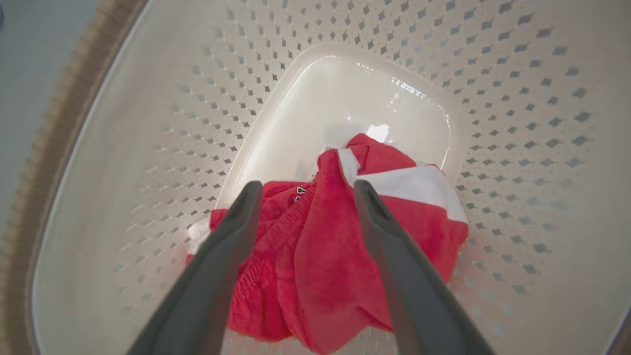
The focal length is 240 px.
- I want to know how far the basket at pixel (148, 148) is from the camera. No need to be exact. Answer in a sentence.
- The basket at pixel (148, 148) sits 0.14 metres from the camera.
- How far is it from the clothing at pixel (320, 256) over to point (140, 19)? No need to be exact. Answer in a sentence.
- The clothing at pixel (320, 256) and point (140, 19) sit about 0.16 metres from each other.
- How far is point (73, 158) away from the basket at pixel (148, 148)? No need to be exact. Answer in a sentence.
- The 3D distance between point (73, 158) and the basket at pixel (148, 148) comes to 0.04 metres.
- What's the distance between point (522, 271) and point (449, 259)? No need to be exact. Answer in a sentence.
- A straight line from point (522, 271) to point (449, 259) would be 0.04 metres long.
